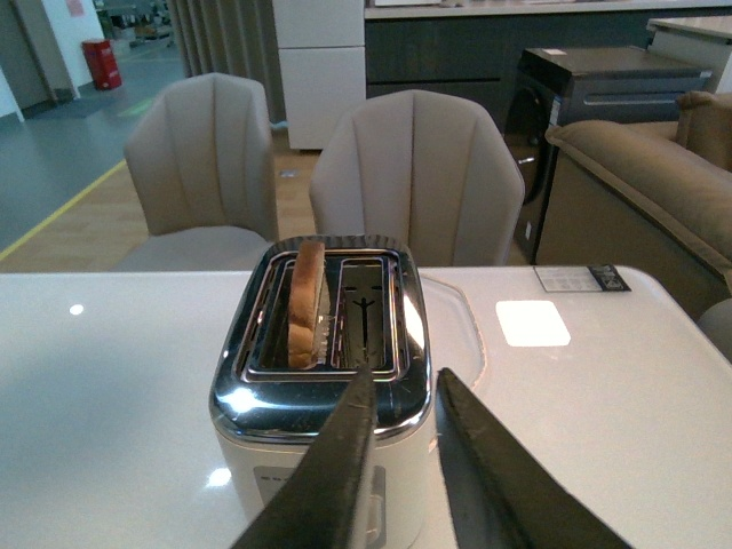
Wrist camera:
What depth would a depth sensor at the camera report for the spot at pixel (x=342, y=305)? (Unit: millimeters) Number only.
417
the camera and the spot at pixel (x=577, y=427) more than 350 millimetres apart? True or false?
true
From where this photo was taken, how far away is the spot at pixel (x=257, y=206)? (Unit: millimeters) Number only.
1416
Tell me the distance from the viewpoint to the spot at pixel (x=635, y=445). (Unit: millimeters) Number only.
490
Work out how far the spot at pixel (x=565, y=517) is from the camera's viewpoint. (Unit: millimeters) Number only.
62
